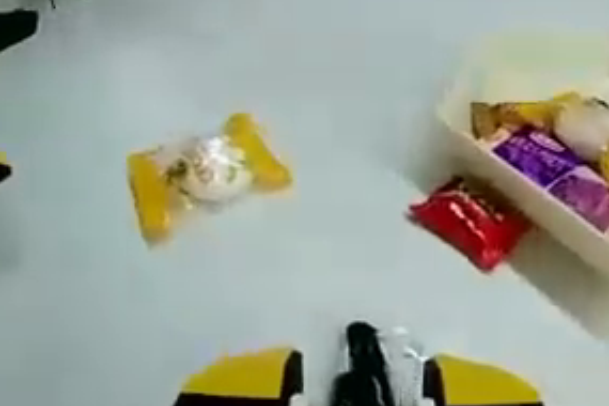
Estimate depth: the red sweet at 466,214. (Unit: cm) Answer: 18.5 cm
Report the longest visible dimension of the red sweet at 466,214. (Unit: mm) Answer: 43 mm
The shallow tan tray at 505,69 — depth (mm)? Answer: 271 mm
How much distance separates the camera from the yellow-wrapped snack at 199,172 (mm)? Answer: 196 mm
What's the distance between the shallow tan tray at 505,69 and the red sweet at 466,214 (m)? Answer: 0.126 m
